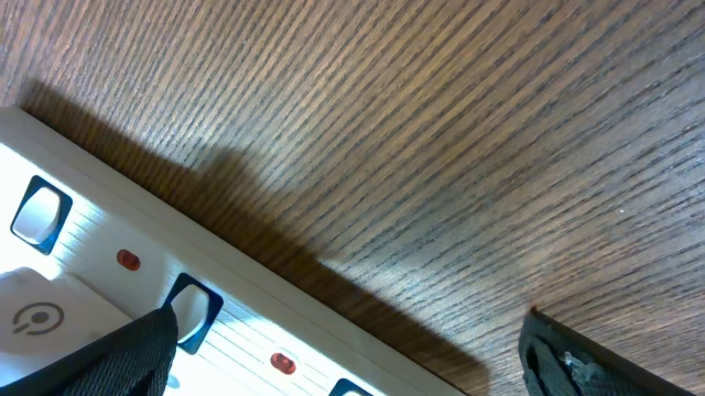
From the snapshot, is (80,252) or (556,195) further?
(80,252)

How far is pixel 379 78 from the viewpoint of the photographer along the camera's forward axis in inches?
3.33

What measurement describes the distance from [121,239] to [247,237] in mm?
35

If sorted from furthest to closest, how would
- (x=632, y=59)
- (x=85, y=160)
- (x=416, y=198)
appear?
(x=85, y=160)
(x=416, y=198)
(x=632, y=59)

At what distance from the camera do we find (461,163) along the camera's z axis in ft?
0.282

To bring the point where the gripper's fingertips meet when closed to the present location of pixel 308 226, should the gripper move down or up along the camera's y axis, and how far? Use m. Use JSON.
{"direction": "up", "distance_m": 0.026}

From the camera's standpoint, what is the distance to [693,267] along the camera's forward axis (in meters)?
0.079

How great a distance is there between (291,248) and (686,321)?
0.102m

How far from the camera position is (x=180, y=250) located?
0.102 m

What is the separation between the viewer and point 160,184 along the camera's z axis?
0.117 m

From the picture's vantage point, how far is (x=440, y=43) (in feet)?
0.256

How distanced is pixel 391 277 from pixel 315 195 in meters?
0.032

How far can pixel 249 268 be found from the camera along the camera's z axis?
0.110 m

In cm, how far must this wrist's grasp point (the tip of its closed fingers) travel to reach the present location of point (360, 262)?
1.9

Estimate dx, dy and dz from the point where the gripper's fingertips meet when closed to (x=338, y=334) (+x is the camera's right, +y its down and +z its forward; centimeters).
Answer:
(-0.3, 0.6, 1.1)

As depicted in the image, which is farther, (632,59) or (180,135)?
(180,135)

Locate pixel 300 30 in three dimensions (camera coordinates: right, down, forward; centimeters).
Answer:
(-1.2, -4.0, 8.6)

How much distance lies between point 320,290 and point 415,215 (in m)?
0.041

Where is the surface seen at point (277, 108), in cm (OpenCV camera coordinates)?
(-1.9, -2.3, 9.5)

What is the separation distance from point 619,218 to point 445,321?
5.1 centimetres

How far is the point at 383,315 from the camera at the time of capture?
109mm

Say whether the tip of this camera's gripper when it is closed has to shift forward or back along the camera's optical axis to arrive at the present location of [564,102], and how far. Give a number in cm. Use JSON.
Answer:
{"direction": "back", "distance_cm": 2.0}

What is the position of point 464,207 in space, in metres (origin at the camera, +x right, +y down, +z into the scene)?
(0.029, 0.003, 0.090)

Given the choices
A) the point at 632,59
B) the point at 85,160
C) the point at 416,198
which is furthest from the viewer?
the point at 85,160

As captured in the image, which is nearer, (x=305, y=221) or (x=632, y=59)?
(x=632, y=59)

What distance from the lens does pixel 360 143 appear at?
9.2 cm

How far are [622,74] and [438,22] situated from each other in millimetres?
38
